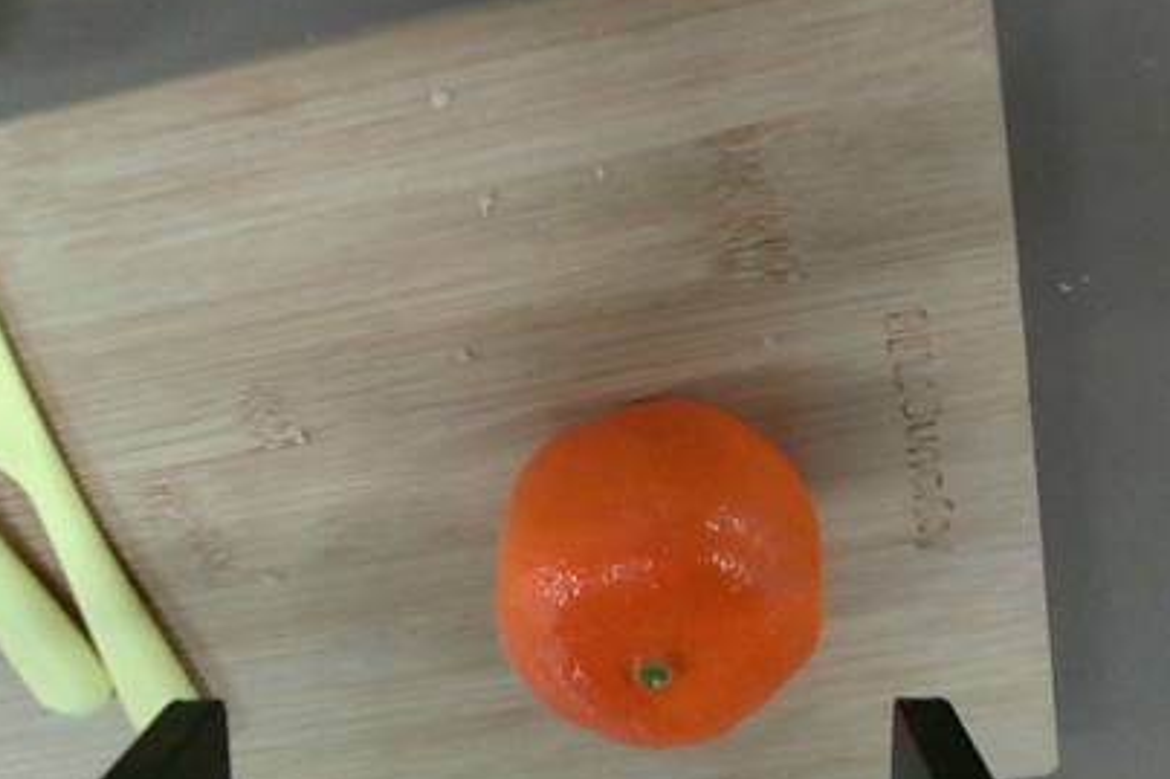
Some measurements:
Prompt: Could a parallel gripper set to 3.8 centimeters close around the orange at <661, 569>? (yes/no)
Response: no

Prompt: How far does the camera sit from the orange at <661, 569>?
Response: 22 centimeters

